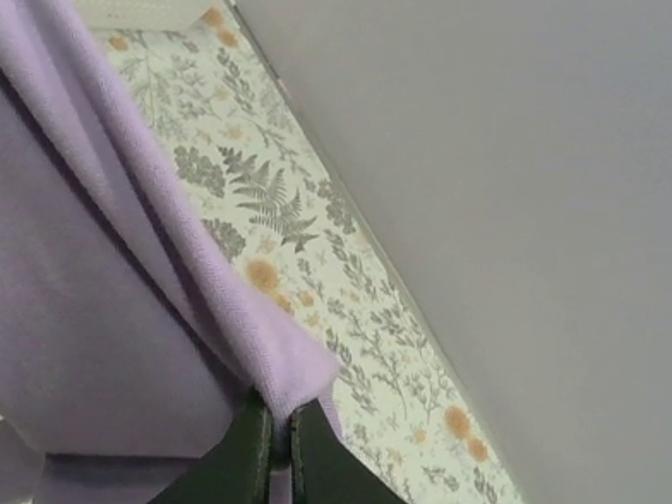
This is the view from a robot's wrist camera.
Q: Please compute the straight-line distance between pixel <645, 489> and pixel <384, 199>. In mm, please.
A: 451
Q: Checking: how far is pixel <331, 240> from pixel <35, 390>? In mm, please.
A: 663
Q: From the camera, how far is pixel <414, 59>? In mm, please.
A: 809
